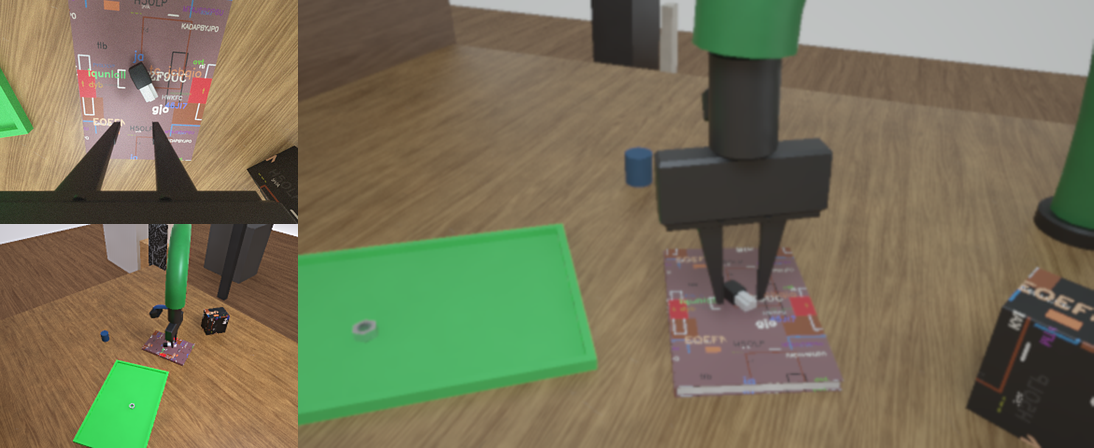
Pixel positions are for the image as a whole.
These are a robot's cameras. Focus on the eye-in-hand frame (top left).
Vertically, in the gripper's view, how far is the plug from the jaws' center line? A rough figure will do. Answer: 3 centimetres up.
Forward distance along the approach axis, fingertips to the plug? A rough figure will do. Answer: 1 centimetre.
